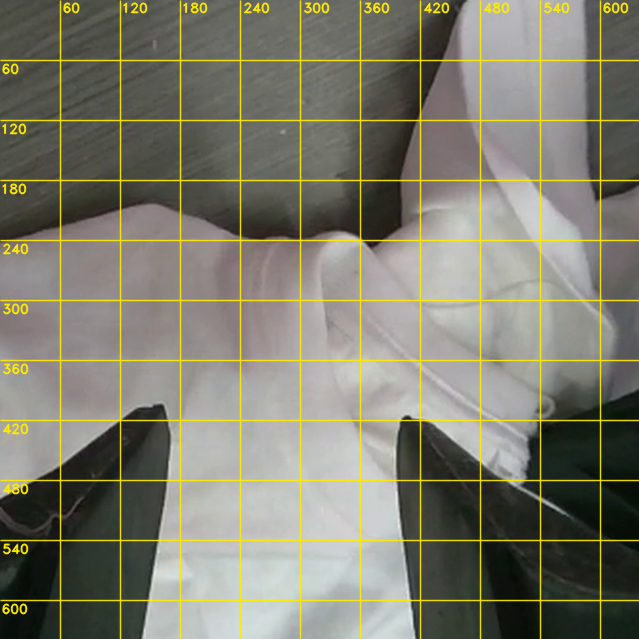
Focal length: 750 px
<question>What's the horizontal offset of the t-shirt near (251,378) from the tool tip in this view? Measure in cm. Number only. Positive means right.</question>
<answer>-1</answer>
